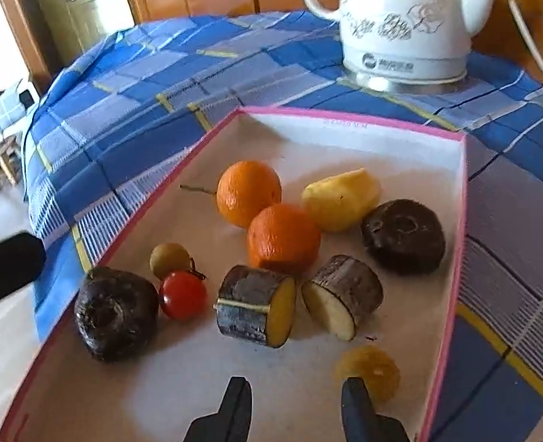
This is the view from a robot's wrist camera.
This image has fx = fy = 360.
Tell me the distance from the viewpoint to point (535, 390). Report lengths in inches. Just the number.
5
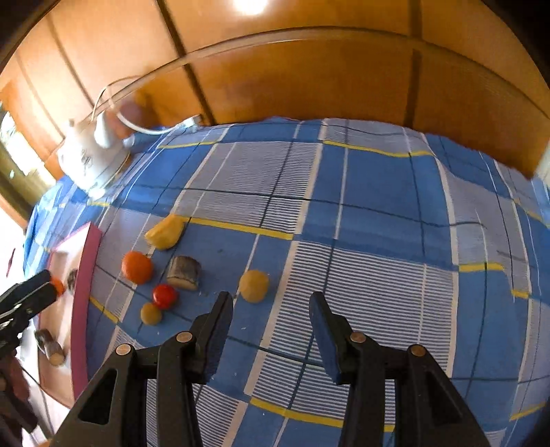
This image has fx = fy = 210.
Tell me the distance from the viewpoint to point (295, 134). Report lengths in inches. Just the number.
11
